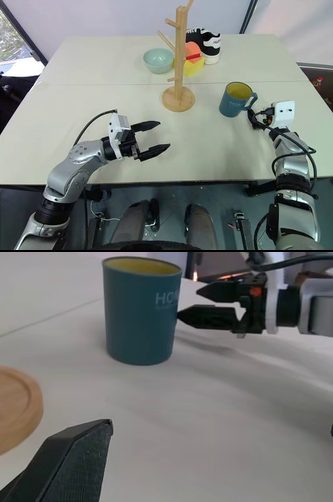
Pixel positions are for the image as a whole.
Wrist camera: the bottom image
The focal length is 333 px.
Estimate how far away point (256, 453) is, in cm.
27.1
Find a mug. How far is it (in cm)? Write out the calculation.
Pixel: (140, 310)
Endpoints: (105, 311), (177, 311)
Size in pixels = 177 - 105 = 72 px
Real size: about 7.3 cm
Depth = focal length * real size / size in pixels = 333 * 7.3 / 72 = 33.8 cm
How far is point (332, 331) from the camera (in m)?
0.359
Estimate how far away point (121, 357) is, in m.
0.359
